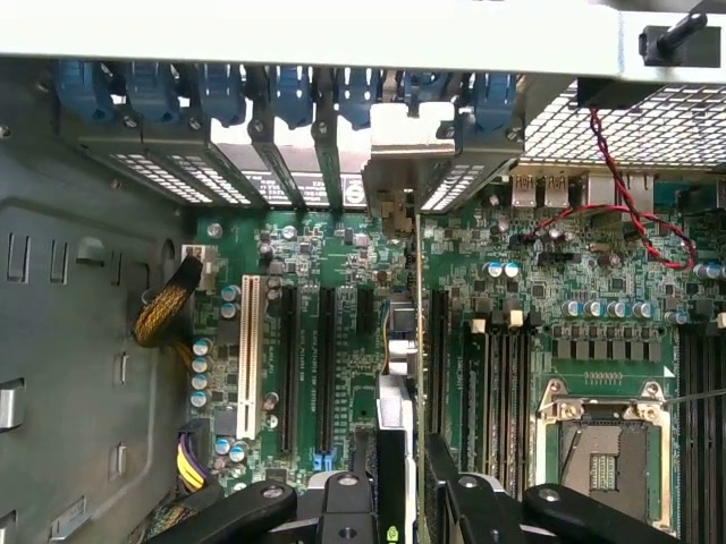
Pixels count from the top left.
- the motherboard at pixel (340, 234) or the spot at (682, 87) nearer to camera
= spot at (682, 87)
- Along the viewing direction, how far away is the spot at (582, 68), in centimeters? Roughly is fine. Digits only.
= 10
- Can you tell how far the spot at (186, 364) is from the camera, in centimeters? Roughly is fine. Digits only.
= 25
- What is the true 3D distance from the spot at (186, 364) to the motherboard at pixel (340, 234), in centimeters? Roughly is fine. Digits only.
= 11
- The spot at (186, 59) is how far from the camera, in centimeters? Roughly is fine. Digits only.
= 10
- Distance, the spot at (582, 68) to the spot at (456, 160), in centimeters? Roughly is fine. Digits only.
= 5
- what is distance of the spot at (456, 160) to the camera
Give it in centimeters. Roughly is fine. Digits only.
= 15
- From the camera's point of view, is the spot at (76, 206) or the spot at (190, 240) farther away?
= spot at (190, 240)
